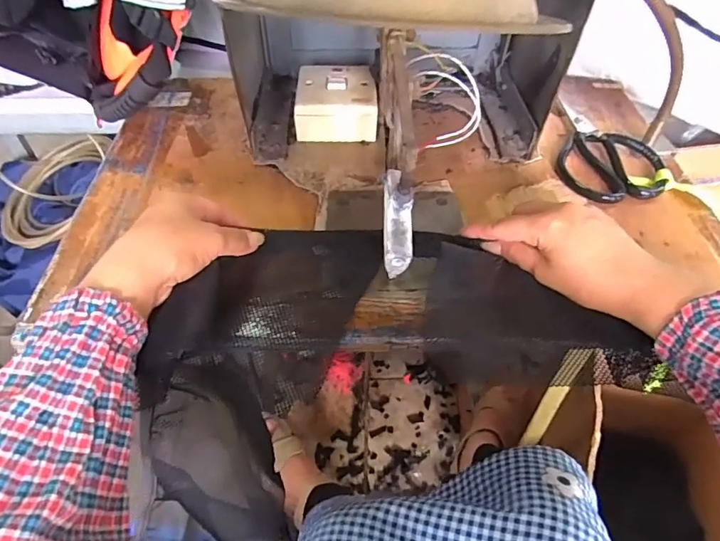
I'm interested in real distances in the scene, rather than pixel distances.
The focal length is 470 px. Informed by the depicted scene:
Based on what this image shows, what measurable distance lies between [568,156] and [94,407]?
1.603 ft

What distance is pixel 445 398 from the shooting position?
3.750ft

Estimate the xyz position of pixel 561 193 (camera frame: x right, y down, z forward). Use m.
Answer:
(0.203, -0.078, 0.474)

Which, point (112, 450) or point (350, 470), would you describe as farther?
point (350, 470)

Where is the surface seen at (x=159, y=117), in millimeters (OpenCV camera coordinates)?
(-236, -180, 553)

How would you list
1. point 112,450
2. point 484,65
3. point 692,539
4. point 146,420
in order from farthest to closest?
1. point 692,539
2. point 484,65
3. point 146,420
4. point 112,450

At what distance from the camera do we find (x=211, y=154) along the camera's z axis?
50.9 cm

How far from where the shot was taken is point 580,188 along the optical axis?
1.563ft

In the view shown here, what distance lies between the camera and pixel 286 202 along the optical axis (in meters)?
0.462

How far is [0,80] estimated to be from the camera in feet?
1.969

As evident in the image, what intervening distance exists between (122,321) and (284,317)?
12.9 centimetres

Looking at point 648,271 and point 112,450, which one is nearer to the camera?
point 112,450

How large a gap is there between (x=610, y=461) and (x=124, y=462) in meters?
0.928

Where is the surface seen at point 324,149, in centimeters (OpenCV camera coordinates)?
(-3.9, -13.1, 51.1)

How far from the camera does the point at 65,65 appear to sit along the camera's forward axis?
575 millimetres

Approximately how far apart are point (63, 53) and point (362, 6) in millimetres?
514

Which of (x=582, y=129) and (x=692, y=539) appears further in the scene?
(x=692, y=539)

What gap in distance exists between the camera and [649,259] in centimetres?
33.7

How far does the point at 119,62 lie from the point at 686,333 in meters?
0.625

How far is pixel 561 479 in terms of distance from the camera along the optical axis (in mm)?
431

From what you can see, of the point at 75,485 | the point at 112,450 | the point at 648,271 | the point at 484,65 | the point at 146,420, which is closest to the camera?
the point at 75,485

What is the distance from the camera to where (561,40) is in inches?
17.25

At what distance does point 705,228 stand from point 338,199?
1.133 feet
